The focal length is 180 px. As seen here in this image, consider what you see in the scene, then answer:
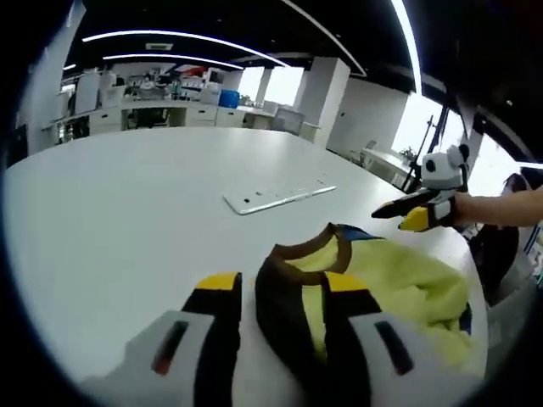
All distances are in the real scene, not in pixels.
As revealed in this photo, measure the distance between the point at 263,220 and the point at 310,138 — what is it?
150.98 inches

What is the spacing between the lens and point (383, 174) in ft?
7.359

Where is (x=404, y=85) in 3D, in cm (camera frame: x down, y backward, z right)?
(-301.5, -315.0, 333.0)

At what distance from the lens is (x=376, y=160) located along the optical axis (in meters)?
1.982

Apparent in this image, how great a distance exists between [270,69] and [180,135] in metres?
6.456

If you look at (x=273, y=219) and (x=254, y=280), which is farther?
(x=273, y=219)

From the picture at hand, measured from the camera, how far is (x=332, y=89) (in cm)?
359.5

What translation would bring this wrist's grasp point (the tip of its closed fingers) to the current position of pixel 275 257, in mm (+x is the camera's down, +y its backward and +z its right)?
(11, -56, -2)

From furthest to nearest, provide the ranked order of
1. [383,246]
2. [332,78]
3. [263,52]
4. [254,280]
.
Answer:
[263,52] > [332,78] > [383,246] > [254,280]

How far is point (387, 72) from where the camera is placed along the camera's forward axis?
3014 mm

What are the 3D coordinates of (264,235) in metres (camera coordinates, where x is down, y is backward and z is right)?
(0.049, -0.232, -0.020)

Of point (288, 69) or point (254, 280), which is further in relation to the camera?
point (288, 69)

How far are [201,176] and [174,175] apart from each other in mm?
55

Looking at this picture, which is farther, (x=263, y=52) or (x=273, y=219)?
(x=263, y=52)

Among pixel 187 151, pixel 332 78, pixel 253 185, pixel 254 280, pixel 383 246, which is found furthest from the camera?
pixel 332 78

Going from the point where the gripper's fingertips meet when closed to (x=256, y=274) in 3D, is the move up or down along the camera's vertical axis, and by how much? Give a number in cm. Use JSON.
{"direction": "down", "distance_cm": 2.9}

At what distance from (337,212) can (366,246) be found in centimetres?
11.4

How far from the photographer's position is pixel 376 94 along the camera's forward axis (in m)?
3.840

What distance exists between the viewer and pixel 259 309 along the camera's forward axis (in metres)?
0.126

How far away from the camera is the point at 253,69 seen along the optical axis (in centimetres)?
566.3

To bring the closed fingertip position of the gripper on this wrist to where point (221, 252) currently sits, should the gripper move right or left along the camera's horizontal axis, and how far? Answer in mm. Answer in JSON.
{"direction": "left", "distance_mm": 63}

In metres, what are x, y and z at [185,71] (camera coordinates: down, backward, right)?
(-4.325, -4.318, -3.211)

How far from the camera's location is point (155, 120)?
214.9 cm

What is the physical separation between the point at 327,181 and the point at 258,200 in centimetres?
25.6

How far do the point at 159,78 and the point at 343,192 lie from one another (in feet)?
20.839

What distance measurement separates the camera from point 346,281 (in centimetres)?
9.1

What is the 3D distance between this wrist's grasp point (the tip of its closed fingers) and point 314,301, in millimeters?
69
